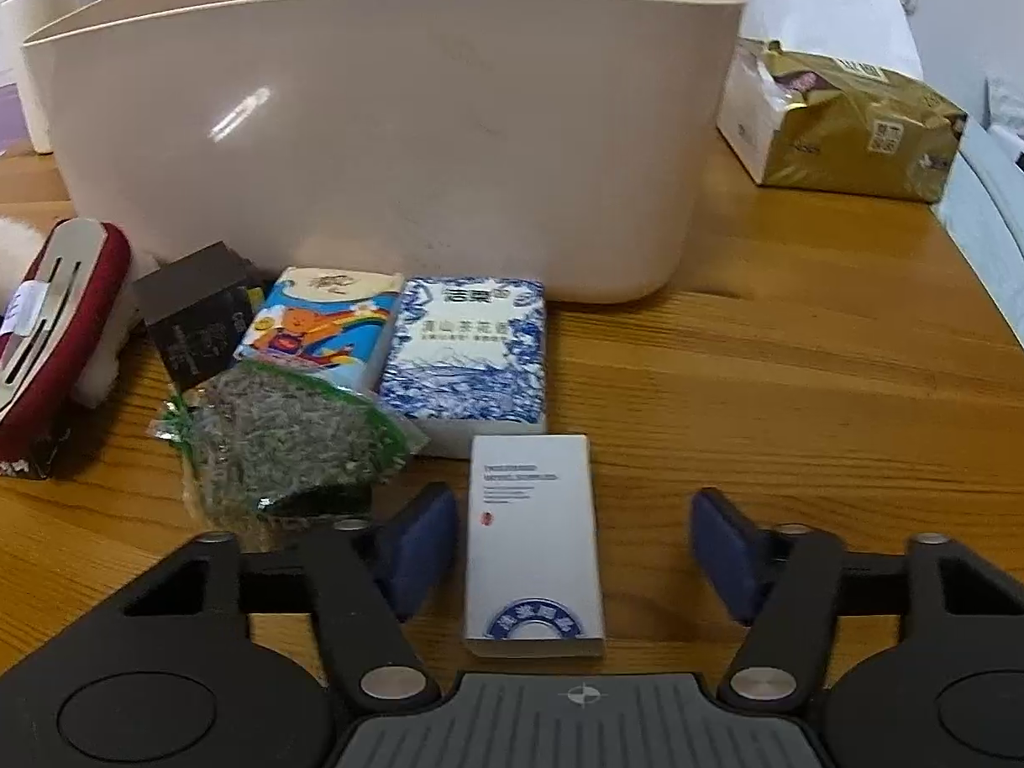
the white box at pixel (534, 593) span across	31 millimeters
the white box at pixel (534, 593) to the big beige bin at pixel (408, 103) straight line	138 millimeters
